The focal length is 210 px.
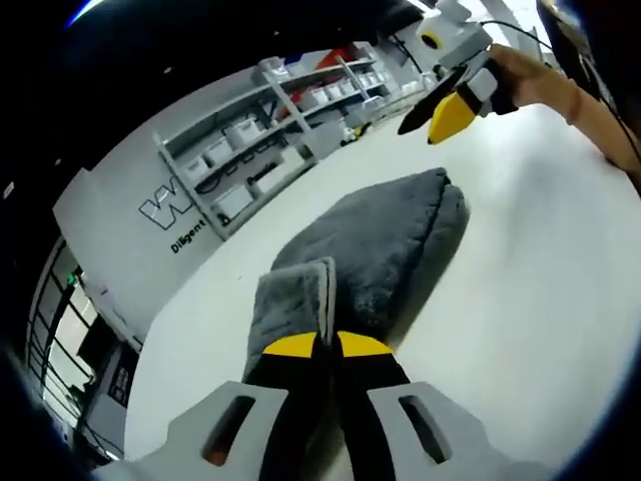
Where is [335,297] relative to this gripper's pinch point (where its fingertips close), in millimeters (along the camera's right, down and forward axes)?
(10, -10, 22)

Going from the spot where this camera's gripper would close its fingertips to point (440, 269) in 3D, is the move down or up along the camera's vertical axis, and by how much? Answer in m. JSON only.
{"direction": "up", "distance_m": 0.028}

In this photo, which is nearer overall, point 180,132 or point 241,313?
point 241,313

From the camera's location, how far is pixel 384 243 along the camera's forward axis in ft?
0.519

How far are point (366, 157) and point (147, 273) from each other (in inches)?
100.79

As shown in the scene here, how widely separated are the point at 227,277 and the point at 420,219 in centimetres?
44.0

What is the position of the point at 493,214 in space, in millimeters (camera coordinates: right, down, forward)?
(155, -23, 150)

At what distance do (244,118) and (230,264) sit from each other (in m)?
2.747

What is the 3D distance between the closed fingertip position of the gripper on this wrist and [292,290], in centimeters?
5.7

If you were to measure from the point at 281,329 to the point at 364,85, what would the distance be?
4.012 metres

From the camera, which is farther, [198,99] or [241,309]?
[198,99]

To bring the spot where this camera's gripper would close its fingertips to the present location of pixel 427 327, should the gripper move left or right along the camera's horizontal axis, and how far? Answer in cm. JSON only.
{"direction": "right", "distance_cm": 7.0}

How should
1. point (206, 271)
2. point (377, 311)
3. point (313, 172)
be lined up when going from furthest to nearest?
1. point (313, 172)
2. point (206, 271)
3. point (377, 311)

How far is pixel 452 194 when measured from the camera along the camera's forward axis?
6.84 inches

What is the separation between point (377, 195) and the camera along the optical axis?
0.769 ft

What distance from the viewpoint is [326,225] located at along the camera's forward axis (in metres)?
0.251

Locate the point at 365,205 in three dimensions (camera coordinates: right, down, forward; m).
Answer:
(0.044, -0.038, 0.231)

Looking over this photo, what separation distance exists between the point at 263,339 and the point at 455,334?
0.468 feet

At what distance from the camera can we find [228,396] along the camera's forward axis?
0.053m

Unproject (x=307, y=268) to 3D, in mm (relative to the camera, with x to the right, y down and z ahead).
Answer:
(-14, 22, 171)

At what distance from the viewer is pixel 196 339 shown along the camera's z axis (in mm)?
295

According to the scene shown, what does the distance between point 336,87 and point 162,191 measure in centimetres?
278.9

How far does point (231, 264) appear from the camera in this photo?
0.532 m

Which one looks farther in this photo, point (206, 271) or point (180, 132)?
point (180, 132)

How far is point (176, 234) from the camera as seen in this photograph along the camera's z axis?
2063mm

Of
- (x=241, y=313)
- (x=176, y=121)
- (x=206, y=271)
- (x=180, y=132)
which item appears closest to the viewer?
(x=241, y=313)

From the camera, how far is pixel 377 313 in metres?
0.119
